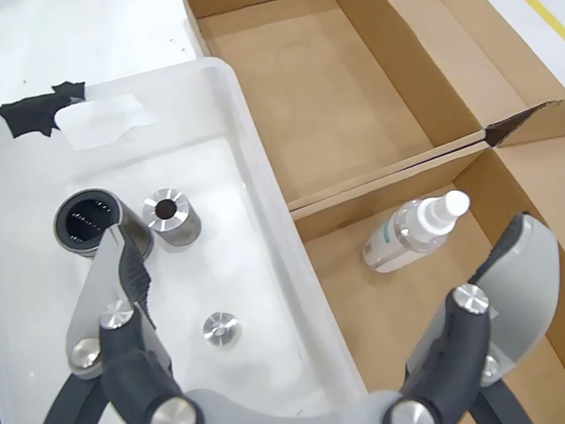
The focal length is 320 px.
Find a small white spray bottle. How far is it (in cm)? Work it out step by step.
Pixel: (417, 234)
Edge pixels: (397, 209), (436, 250)
Apparent span = sqrt((436 - 397)^2 + (250 - 209)^2) = 57 px
Physical span ≈ 3.9 cm
Distance from the camera = focal length * physical span / apparent span = 320 * 3.9 / 57 = 21.9 cm
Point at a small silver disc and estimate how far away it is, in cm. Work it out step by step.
Pixel: (223, 327)
Edge pixels: (206, 321), (237, 337)
Apparent span = sqrt((237 - 206)^2 + (337 - 321)^2) = 35 px
Physical span ≈ 2.7 cm
Distance from the camera = focal length * physical span / apparent span = 320 * 2.7 / 35 = 24.7 cm
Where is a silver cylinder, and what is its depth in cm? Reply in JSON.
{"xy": [172, 214], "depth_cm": 27.0}
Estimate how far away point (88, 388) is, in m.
0.079
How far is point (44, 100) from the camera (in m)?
0.232
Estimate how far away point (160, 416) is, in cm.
5.6
